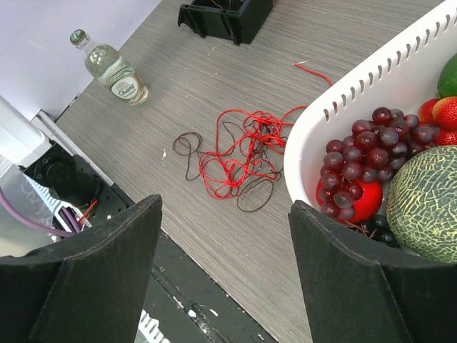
In this image, the farther of the netted melon and the white basket @ (397,78) from the gripper's fingertips is the white basket.
For it to be horizontally centred in the picture, the small bottle would have to travel to the right.
Along the image's vertical axis, the small bottle is displaced from the netted melon in this direction: up.
Judged by distance to the camera, the small bottle versus the netted melon is farther.
